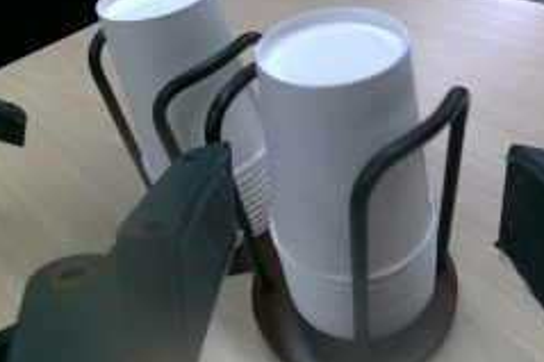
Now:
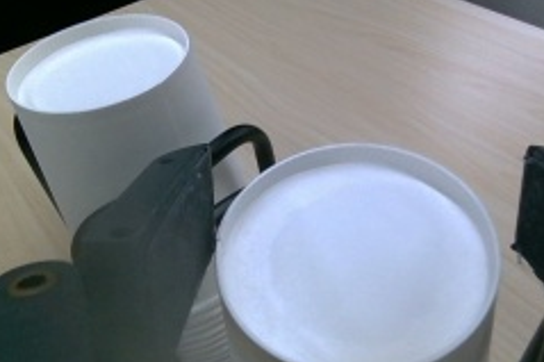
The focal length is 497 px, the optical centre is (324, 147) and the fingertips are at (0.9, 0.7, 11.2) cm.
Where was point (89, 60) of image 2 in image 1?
out of view
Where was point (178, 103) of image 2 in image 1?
[209, 17]
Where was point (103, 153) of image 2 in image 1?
[161, 50]
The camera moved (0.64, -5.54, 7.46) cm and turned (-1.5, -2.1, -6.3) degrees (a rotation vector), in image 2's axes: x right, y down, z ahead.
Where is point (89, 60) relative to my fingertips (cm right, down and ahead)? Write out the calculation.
Same point in image 1: out of view, so can't triangulate
Depth ~ 15.3 cm
Right of the camera = (x - centre x) * depth / focal length = (89 - 324) * 15.3 / 497 = -7.2 cm
Down from the camera = (y - centre y) * depth / focal length = (60 - 147) * 15.3 / 497 = -2.7 cm
Offset = (right, down, depth) - fingertips = (-7.2, -2.7, 15.3) - (0.9, 0.7, 11.2) = (-8.1, -3.4, 4.1) cm
Between the fingers? no
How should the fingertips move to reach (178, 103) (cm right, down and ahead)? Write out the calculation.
Same point in image 1: (209, 17)
Lens distortion: small
Corrected for the turn = (209, 17) rotated by (1.5, 2.1, 6.3) degrees = (243, -7)
Shift in y = -7 - 103 = -110 px
Pixels from centre = -7 - 147 = -154 px
Depth = (focal length * move down - pixels from centre * move ahead) / shift = (497 * (-5.54) - (-154) * 7.46) / (-110) = (-2753.38 - (-1148.84)) / (-110) = -1604.54 / (-110) = 14.6 cm
Right of the camera = (x - centre x) * depth / focal length = (178 - 324) * 14.6 / 497 = -4.3 cm
Down from the camera = (y - centre y) * depth / focal length = (103 - 147) * 14.6 / 497 = -1.3 cm
Offset = (right, down, depth) - fingertips = (-4.3, -1.3, 14.6) - (0.9, 0.7, 11.2) = (-5.2, -2.0, 3.4) cm
Between the fingers? no
